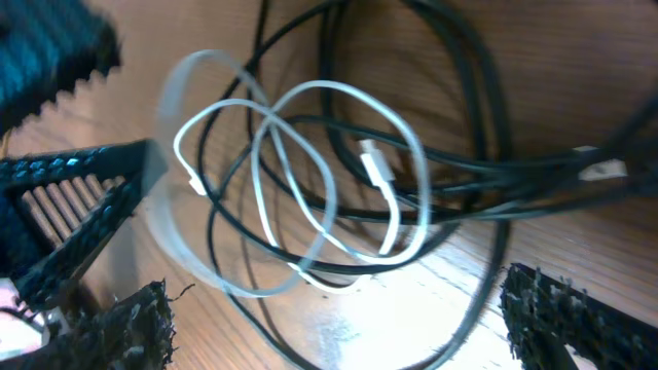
(1) Find out if the point at (460, 309) is farther than 190 millimetres from the camera
A: Yes B: No
Solution: B
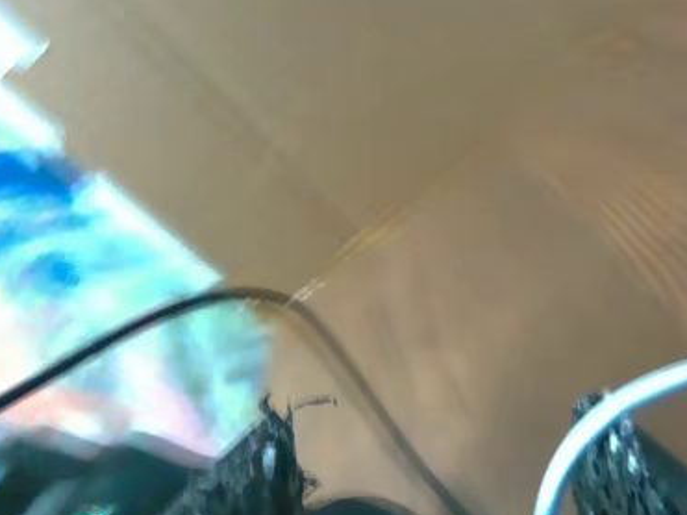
(2) Find out if the point at (252, 63) is farther than 460 millimetres from the camera
A: Yes B: No
Solution: A
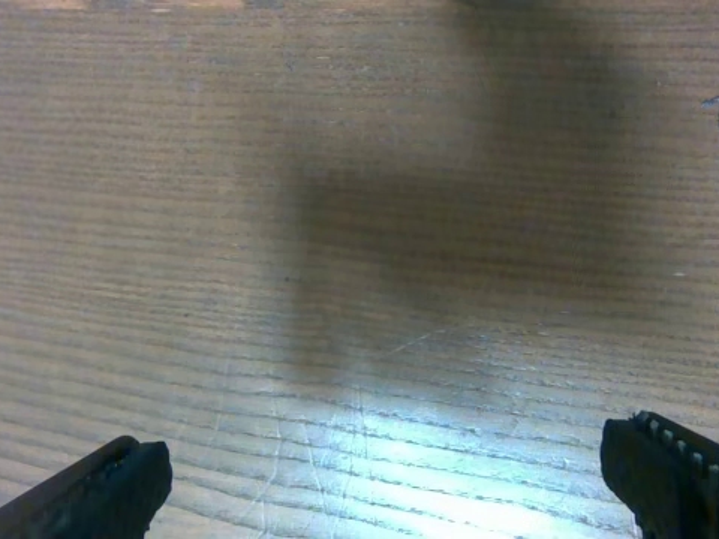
(3) Find out if the point at (140, 145) is farther than 400 millimetres from the camera
A: Yes B: No
Solution: B
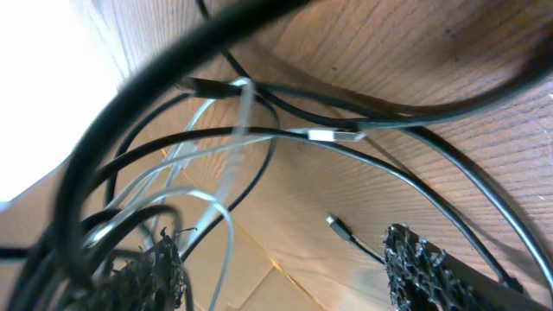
(4) Find out if the point at (266, 41) is farther than 340 millimetres from the camera
A: Yes B: No
Solution: B
